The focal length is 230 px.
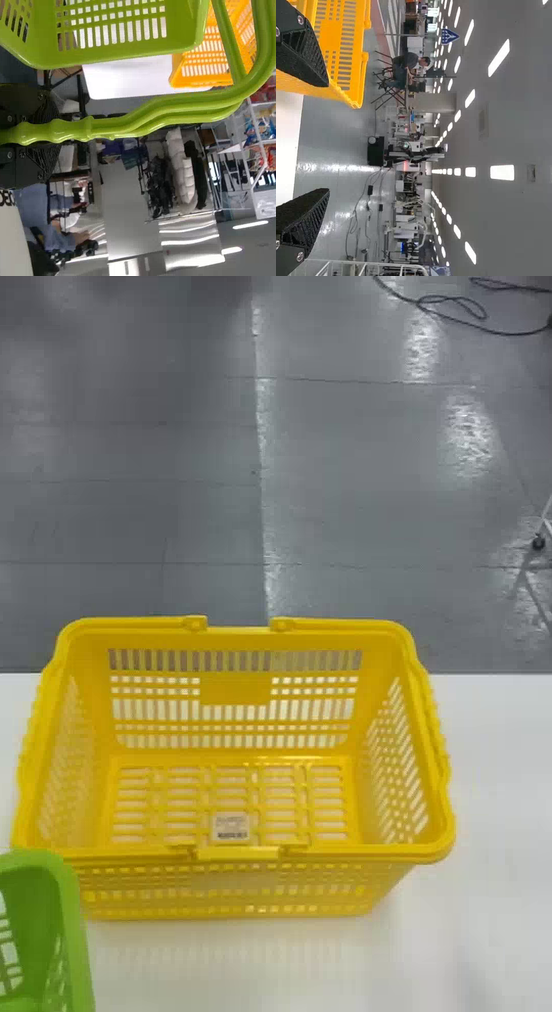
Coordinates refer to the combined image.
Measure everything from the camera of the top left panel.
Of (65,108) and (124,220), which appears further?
(124,220)

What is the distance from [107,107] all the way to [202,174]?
5.873ft

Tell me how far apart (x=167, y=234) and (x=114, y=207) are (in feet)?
5.313

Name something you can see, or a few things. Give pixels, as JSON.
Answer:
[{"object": "green basket", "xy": [35, 35]}]

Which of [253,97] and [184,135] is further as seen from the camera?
[184,135]

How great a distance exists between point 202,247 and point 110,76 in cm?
378.4

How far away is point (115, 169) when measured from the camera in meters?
5.228

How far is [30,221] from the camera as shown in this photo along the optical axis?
1112mm

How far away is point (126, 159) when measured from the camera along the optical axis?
4.541 meters

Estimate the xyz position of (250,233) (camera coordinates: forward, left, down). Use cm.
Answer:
(645.6, -324.6, 273.7)

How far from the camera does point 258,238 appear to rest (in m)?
5.883

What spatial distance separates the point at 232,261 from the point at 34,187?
15.620 ft

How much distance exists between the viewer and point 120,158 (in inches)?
196.08

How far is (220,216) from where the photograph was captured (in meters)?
8.269

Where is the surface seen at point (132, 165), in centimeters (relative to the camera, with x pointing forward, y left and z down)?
(463.1, 11.1, 55.7)

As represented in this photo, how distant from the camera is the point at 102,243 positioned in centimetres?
374.5

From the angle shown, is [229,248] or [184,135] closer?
[184,135]

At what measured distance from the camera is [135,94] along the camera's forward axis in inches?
43.33
